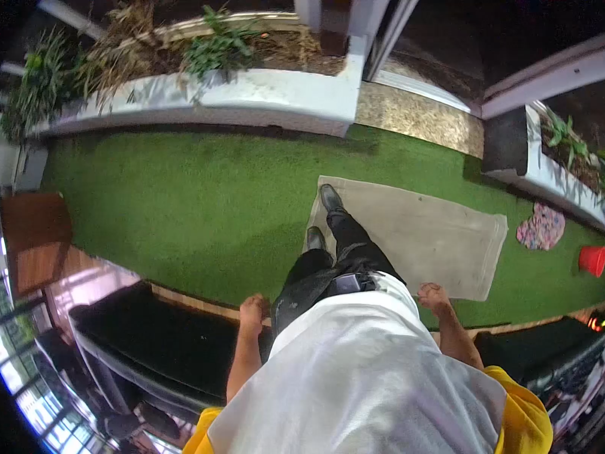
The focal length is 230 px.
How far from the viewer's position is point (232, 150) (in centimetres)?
129.8

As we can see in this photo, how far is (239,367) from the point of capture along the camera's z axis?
42.7 centimetres

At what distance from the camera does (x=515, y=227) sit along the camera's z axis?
4.019 ft

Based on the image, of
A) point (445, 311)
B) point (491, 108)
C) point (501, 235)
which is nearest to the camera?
point (445, 311)

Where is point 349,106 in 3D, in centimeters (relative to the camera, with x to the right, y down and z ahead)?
(16.8, -45.5, 78.4)

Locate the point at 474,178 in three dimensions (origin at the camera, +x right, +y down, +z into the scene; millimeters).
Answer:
(1122, -317, 1208)

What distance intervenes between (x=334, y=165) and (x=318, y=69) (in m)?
0.58

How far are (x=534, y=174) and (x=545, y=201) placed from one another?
834 millimetres

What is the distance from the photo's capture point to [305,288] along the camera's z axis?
511 millimetres

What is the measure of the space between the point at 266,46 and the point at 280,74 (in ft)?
0.63

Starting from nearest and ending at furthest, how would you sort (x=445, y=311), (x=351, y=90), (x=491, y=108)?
(x=445, y=311)
(x=351, y=90)
(x=491, y=108)

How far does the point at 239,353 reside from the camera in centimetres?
46.7

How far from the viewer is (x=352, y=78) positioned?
770 millimetres

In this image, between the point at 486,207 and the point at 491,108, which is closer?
the point at 491,108

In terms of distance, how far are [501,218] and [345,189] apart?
118.7cm

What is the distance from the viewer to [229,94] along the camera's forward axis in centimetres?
80.3

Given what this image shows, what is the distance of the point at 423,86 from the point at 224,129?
1.26 meters

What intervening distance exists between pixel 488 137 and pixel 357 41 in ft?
3.65

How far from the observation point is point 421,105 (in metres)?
1.15

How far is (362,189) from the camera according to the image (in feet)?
4.25

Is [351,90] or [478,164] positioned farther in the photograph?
[478,164]

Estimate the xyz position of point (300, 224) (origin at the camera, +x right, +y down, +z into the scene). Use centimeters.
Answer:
(-0.9, -1.6, 133.2)
